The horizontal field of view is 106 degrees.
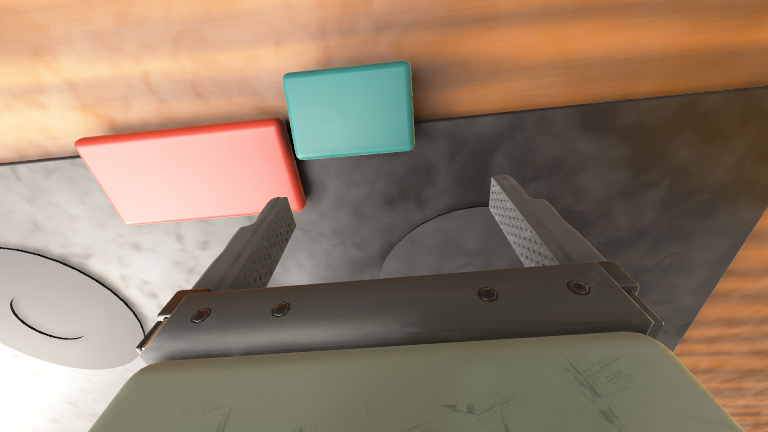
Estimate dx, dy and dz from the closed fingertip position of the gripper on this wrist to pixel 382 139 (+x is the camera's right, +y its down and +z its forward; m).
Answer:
(-0.004, -0.056, 0.080)

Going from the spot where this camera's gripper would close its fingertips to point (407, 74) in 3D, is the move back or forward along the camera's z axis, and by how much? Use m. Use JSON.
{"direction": "forward", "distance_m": 0.064}

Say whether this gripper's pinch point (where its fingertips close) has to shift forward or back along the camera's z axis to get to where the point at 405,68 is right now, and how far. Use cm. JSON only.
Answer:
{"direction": "forward", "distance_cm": 6.3}

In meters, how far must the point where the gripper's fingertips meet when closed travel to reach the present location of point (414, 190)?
0.166

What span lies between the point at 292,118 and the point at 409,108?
9.6 cm

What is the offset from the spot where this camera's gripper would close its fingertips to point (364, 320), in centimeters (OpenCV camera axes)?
(-0.7, 3.2, -9.7)

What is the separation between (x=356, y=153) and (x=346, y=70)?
0.211 ft

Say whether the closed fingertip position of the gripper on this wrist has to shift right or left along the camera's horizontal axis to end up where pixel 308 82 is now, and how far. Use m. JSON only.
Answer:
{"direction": "left", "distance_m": 0.063}

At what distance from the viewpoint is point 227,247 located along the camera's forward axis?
123 mm

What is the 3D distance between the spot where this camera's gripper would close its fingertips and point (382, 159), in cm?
15.3

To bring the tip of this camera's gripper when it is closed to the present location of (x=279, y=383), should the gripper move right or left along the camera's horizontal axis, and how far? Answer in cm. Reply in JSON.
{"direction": "left", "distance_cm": 2.3}

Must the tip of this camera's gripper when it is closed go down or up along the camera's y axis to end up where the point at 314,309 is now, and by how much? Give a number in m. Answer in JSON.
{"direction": "down", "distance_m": 0.030}

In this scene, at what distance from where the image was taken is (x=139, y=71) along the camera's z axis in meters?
0.276

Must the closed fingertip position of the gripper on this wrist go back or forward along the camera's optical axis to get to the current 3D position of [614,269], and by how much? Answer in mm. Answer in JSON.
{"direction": "back", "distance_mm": 77}

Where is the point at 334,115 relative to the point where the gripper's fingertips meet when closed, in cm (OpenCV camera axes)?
(-4.3, -7.4, 7.5)

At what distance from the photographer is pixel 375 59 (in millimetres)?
269

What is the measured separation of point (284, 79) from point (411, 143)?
0.113 m

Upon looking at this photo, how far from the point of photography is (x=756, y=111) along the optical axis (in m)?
0.279

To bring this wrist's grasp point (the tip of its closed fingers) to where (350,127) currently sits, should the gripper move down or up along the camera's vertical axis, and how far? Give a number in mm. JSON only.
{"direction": "up", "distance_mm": 65}

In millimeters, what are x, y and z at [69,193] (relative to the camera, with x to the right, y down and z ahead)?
(-357, -26, 332)
